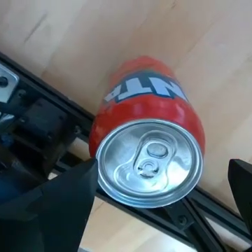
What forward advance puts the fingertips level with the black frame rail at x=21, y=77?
approximately 3.9 in
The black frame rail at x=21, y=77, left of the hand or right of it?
left
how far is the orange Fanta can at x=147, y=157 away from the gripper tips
approximately 0.3 in
